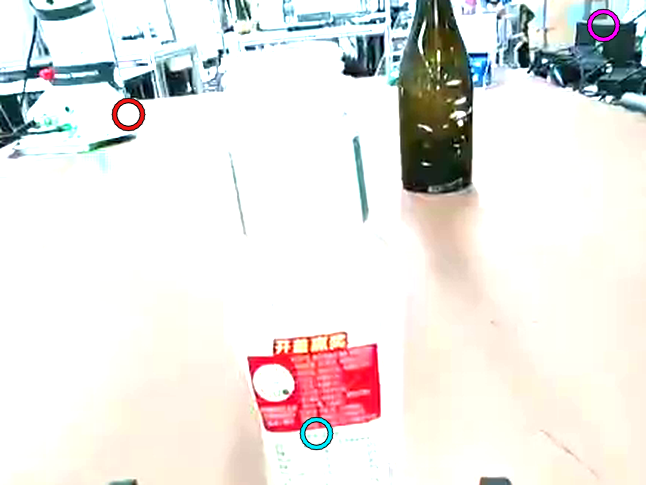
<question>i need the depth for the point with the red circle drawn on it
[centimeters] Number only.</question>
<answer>117.9</answer>
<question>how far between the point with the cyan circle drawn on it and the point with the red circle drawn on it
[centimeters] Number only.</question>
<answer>111.4</answer>
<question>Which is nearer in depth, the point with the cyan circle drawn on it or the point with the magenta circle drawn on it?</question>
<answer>point with the cyan circle drawn on it</answer>
